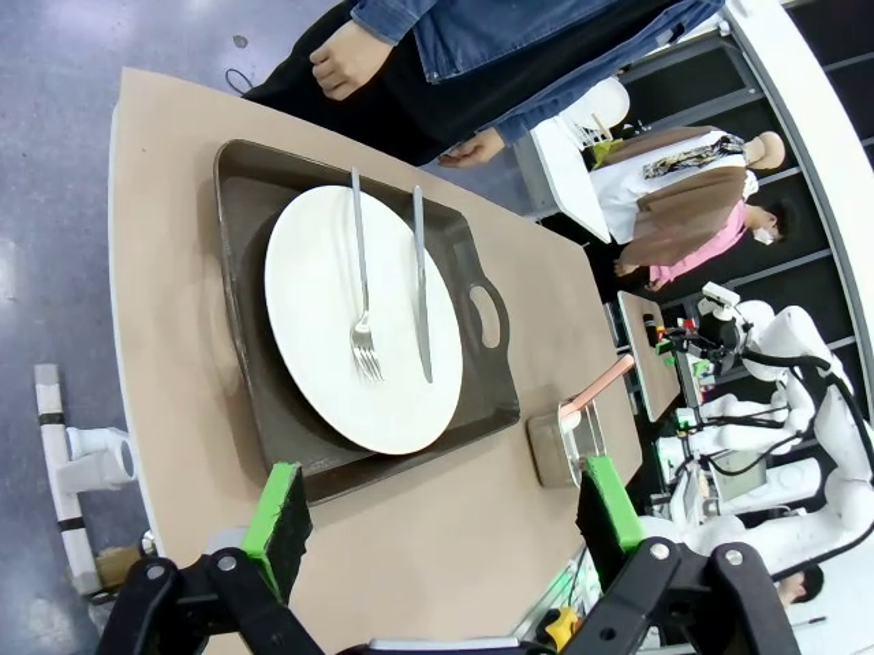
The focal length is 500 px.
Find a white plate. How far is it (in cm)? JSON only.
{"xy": [399, 415], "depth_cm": 44.0}
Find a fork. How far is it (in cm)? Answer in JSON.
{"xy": [362, 340], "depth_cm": 43.4}
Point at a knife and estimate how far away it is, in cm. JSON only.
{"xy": [417, 190], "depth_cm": 53.7}
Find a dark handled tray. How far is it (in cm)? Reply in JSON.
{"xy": [260, 178], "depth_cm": 39.7}
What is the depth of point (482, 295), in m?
0.687
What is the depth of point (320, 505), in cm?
36.2
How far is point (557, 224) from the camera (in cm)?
162.9
